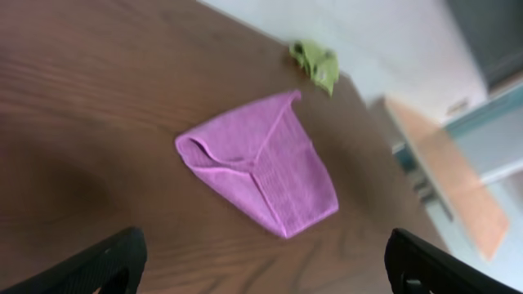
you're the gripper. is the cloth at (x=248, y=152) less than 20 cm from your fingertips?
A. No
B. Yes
A.
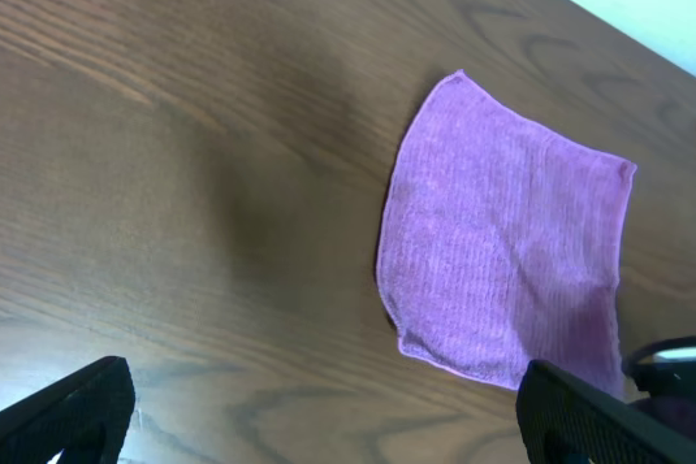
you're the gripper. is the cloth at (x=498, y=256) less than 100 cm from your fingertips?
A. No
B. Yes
B.
